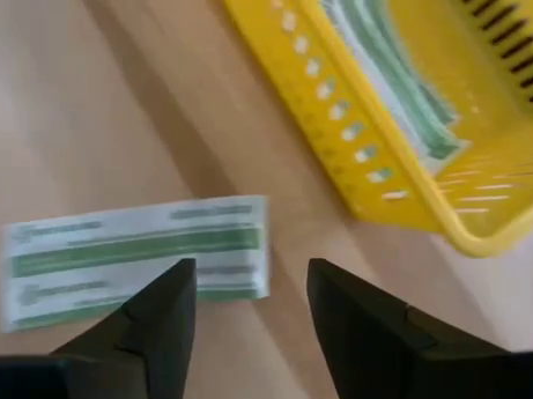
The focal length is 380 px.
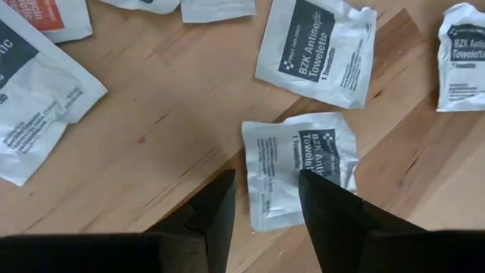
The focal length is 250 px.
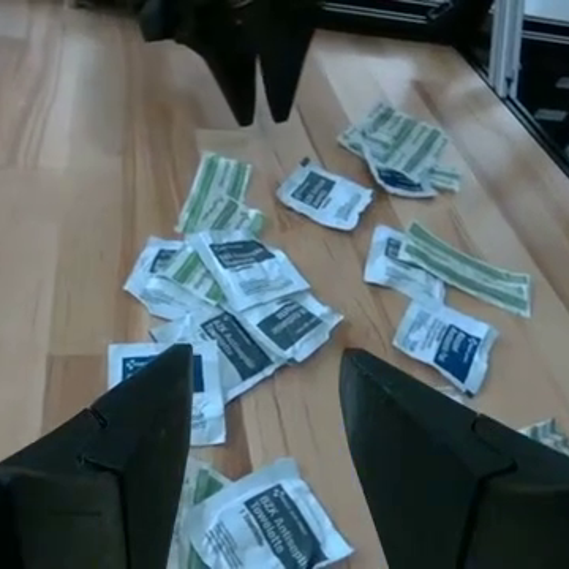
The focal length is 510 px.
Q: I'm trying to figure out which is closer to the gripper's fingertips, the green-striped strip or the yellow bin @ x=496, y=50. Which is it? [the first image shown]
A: green-striped strip
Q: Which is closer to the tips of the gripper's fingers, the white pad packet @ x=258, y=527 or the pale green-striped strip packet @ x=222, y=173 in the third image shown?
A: white pad packet
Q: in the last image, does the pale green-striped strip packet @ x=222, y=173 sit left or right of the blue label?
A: left
